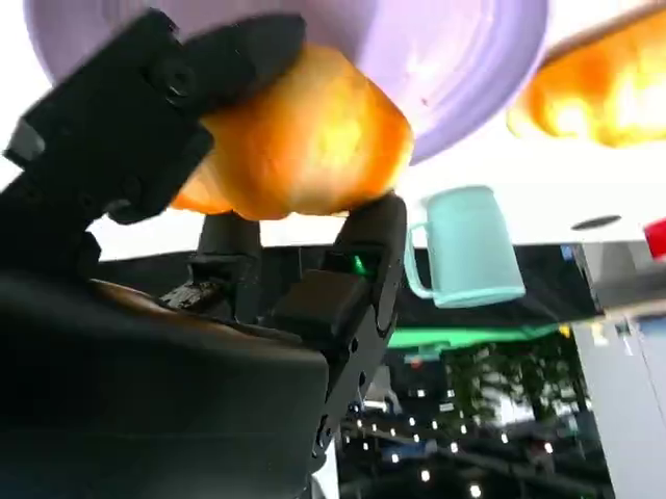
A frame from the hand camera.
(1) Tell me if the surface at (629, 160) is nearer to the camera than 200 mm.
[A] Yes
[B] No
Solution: B
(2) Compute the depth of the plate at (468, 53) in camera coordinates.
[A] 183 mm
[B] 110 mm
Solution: A
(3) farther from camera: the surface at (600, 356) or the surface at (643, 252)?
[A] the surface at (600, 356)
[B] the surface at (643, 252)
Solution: A
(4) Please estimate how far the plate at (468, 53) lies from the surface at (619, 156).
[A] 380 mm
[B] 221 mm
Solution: B
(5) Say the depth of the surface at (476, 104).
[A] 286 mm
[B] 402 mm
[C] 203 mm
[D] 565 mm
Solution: C
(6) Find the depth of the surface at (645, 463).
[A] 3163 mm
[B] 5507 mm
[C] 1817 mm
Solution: C
